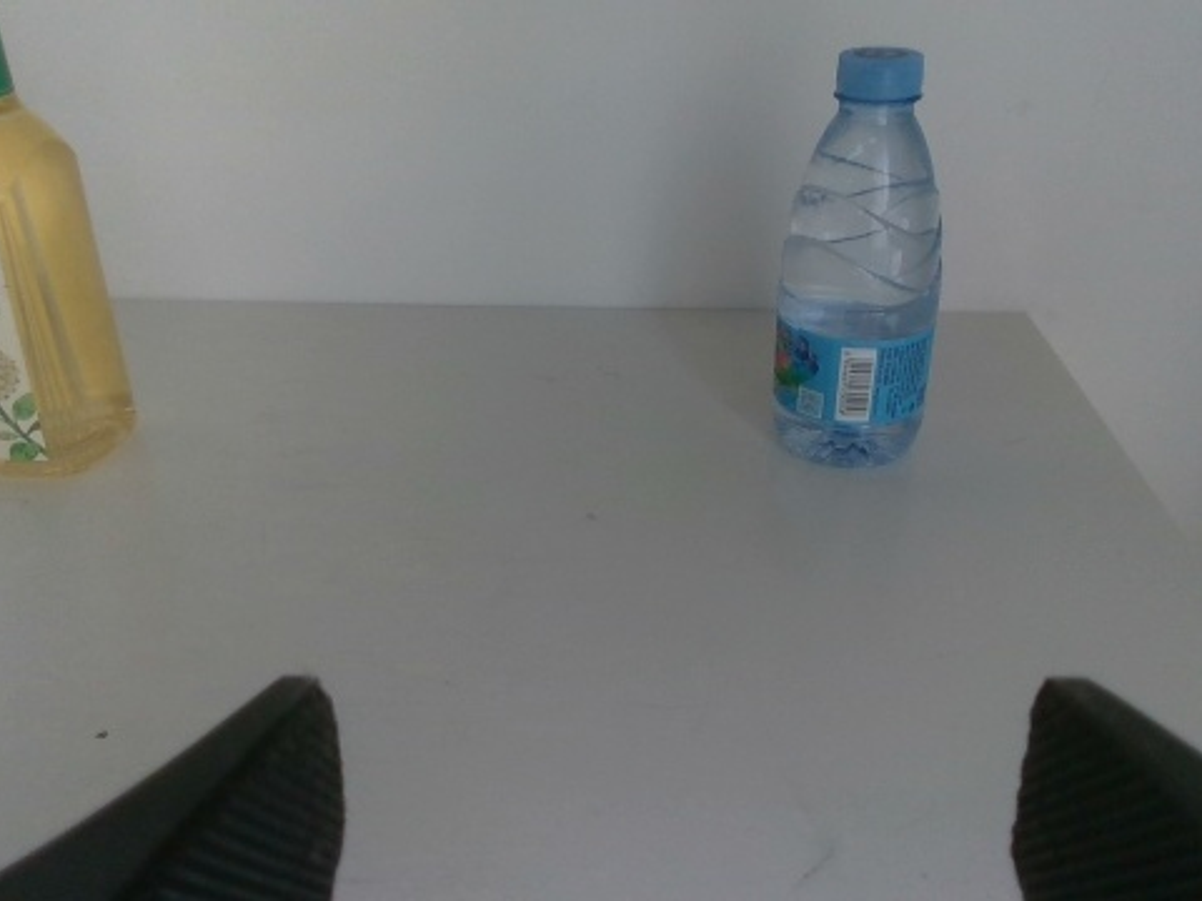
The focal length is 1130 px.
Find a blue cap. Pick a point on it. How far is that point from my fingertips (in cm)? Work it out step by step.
Where the fingertips would meet: at (687, 751), depth ≈ 11.9 cm
Blue cap: at (880, 73), depth ≈ 41.5 cm
Forward = object depth - fingertip depth = 41.5 - 11.9 = 29.6 cm
Right of the fingertips ≈ 8.7 cm
Down from the fingertips ≈ -16.9 cm
Total distance = √(forward² + right² + down²) = √(29.6² + 8.7² + (-16.9)²) = 35.2 cm
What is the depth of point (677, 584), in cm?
41.5
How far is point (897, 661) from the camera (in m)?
0.378
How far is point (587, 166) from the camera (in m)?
0.609
